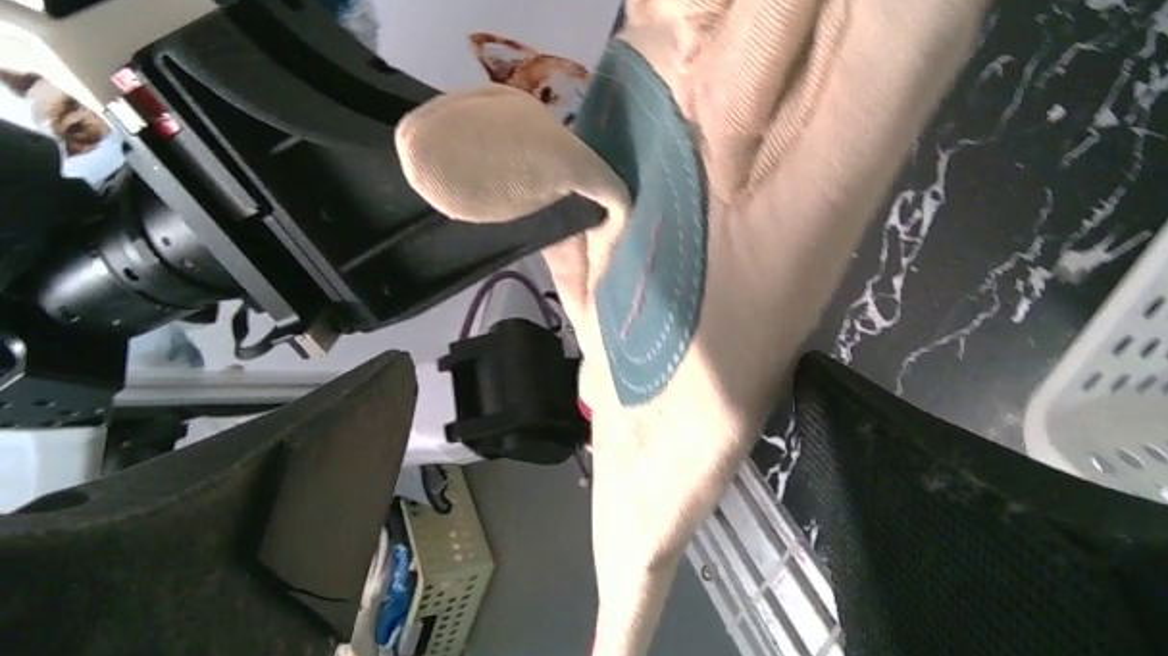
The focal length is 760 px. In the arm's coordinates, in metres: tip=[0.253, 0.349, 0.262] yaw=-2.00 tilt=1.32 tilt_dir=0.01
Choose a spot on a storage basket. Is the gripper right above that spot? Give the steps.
Storage basket: pixel (1130, 412)
Spot straight below the gripper: (661, 368)
Gap right in the picture ≈ 0.006 m
Gap up in the picture ≈ -0.007 m
Picture right, in the arm's axes = (cos(yaw), sin(yaw)) = (cos(-2.00), sin(-2.00)) = (-0.416, -0.909)
Picture up, in the arm's axes = (-sin(yaw), cos(yaw)) = (0.909, -0.416)
Move = gap right * picture right + gap up * picture up = 0.006 * (-0.416, -0.909) + (-0.007) * (0.909, -0.416) = (-0.009, -0.003) m
New position = tip + move = (0.253, 0.349) + (-0.009, -0.003) = (0.244, 0.346) m
Distance to move = sqrt((-0.009)^2 + (-0.003)^2) = 0.009 m
Lined up (within 0.02 m)? 0.009 < 0.02, so yes
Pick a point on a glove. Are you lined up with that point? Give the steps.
Glove: pixel (805, 8)
Spot straight below the gripper: (661, 368)
Gap right in the picture ≈ 0.053 m
Gap up in the picture ≈ 0.052 m
Picture right, in the arm's axes = (cos(yaw), sin(yaw)) = (cos(-2.00), sin(-2.00)) = (-0.416, -0.909)
Picture up, in the arm's axes = (-sin(yaw), cos(yaw)) = (0.909, -0.416)
Move = gap right * picture right + gap up * picture up = 0.053 * (-0.416, -0.909) + 0.052 * (0.909, -0.416) = (0.025, -0.070) m
New position = tip + move = (0.253, 0.349) + (0.025, -0.070) = (0.278, 0.279) m
Distance to move = sqrt(0.025^2 + (-0.070)^2) = 0.074 m
Lined up (within 0.02 m)? 0.074 >= 0.02, so no
